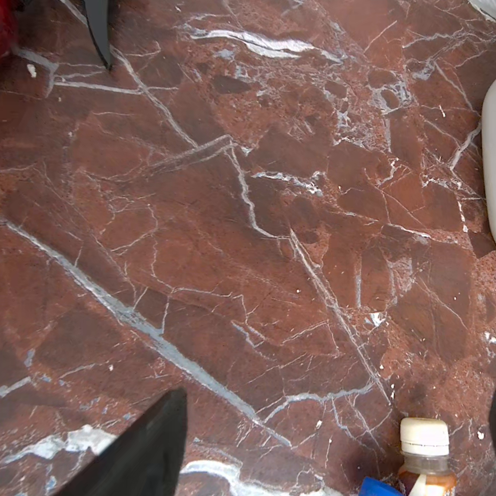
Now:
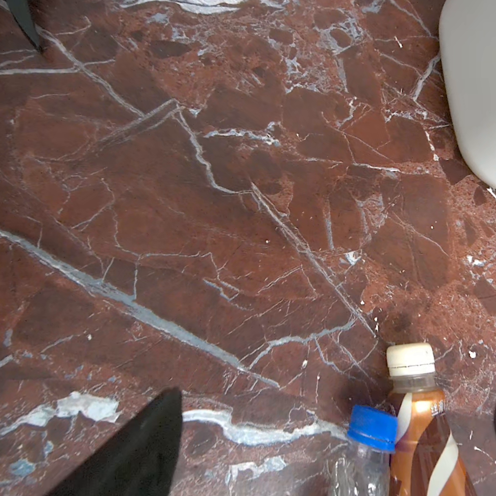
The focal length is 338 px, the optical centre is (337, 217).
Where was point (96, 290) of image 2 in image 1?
[125, 319]
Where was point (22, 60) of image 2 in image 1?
[90, 74]
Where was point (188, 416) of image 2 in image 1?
[197, 466]
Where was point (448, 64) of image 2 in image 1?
[488, 143]
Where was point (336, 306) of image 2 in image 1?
[356, 368]
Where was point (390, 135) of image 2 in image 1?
[425, 200]
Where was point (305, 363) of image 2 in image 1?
[319, 424]
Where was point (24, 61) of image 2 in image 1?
[91, 76]
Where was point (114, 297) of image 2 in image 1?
[142, 329]
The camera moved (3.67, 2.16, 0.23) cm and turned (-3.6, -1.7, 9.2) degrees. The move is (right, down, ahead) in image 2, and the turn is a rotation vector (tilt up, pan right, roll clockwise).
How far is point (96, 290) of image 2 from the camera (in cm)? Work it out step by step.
In image 1: (125, 319)
Lens distortion: small, but non-square pixels can throw off triangulation
Depth by eye ≈ 20.8 cm
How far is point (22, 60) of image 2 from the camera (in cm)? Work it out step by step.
In image 1: (90, 74)
Lens distortion: small, but non-square pixels can throw off triangulation
Depth by eye ≈ 22.4 cm
